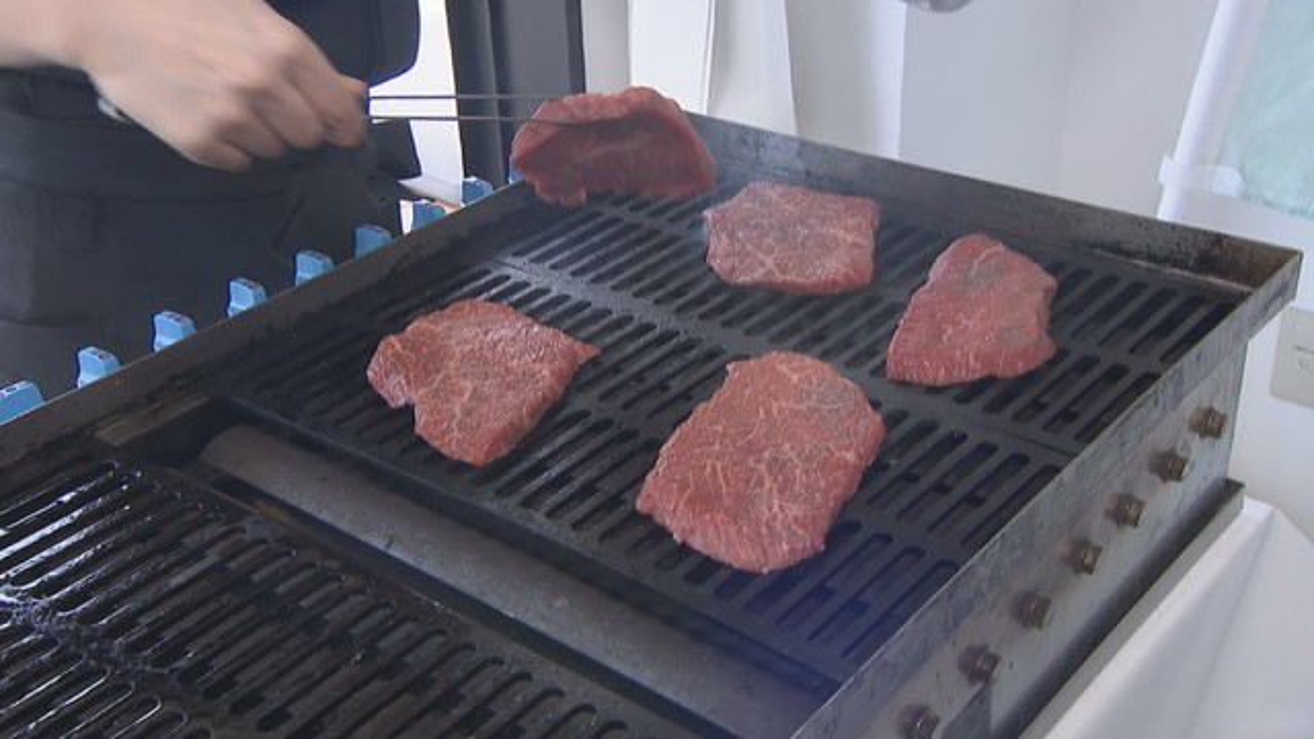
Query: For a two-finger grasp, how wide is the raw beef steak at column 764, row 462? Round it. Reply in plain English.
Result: About 0.10 meters, judging by the image.
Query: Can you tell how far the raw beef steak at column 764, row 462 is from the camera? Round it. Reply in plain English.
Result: Somewhere near 0.86 meters.
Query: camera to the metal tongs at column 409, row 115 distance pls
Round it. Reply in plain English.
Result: About 0.98 meters from the camera.
